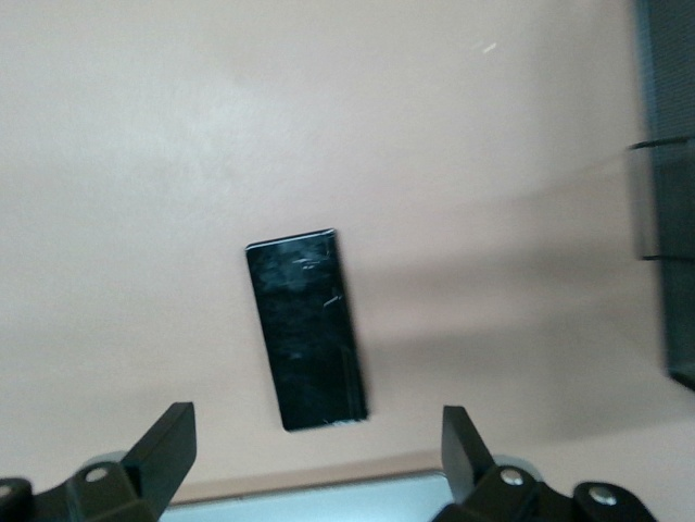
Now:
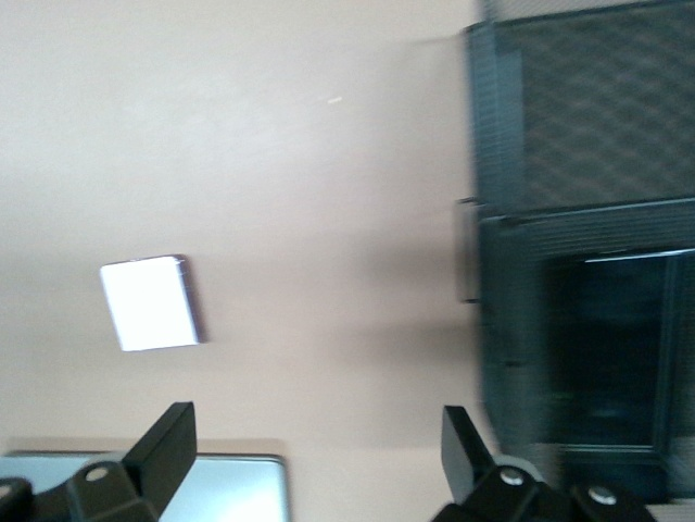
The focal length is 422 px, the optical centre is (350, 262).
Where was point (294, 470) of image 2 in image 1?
hidden
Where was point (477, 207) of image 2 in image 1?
[651, 152]
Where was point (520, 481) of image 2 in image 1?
on the gripper
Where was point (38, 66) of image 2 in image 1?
[142, 41]
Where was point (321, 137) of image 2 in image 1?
[476, 92]
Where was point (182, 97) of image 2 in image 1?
[314, 60]
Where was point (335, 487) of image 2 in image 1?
hidden
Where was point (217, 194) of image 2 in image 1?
[359, 167]
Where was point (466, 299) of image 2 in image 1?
[645, 256]
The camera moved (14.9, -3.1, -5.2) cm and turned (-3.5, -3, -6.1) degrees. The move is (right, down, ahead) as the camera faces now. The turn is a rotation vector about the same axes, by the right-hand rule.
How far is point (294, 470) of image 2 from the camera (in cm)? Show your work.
Same point in image 1: hidden, so can't triangulate
Estimated depth: about 42.0 cm
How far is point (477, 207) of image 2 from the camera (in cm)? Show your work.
Same point in image 1: (651, 152)
Lens distortion: small
Without the rotation = (651, 152) rotated by (3.5, 3, 6.1) degrees = (703, 155)
Shift in x = 703 - 477 = 226 px
Pixels from centre = 703 - 350 = 353 px
Depth = (focal length * move right - pixels from centre * move ahead) / shift = (422 * 14.9 - 353 * (-5.2)) / 226 = (6287.8 - (-1835.6)) / 226 = 8123.4 / 226 = 35.9 cm
